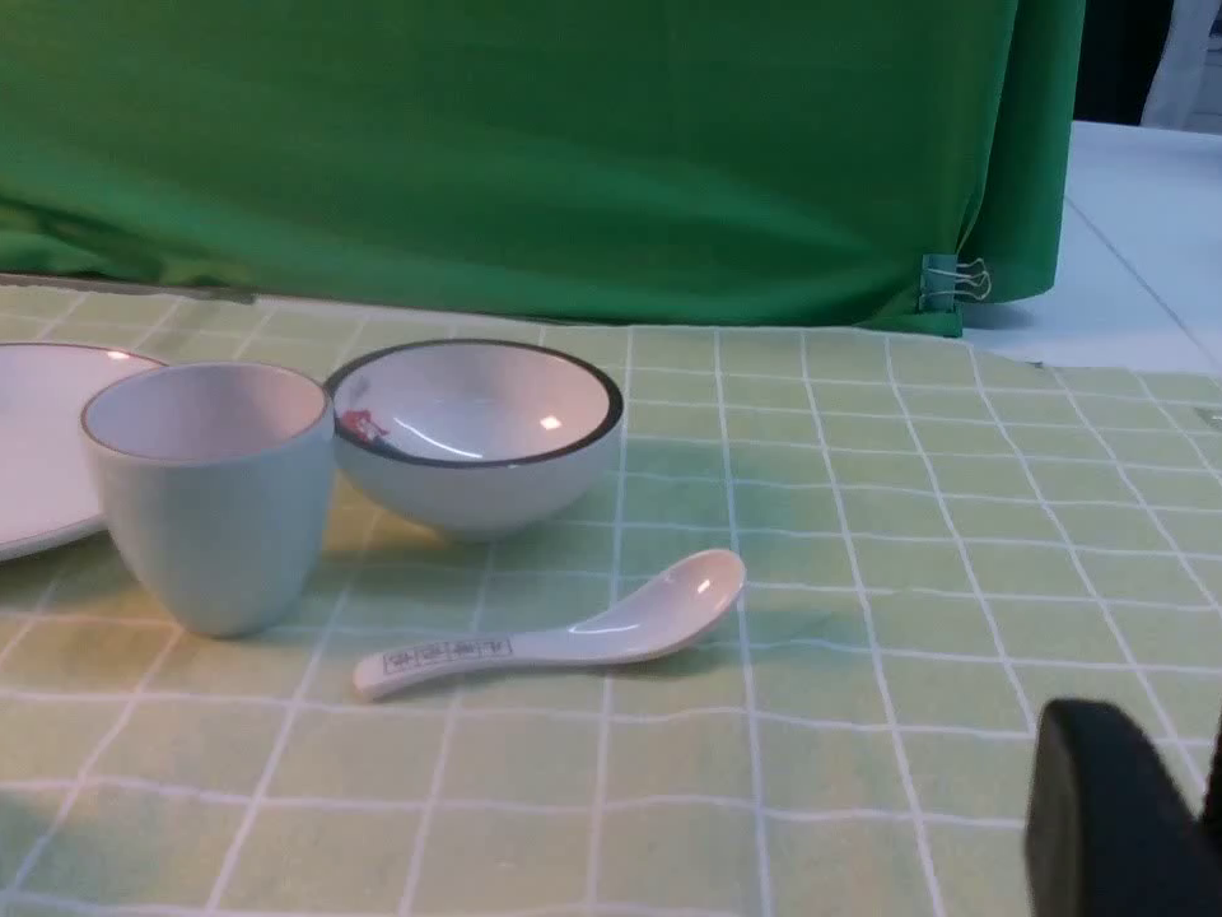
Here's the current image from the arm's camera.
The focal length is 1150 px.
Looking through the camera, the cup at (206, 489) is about 32.4 centimeters away.
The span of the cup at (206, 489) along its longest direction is 8.7 centimeters.
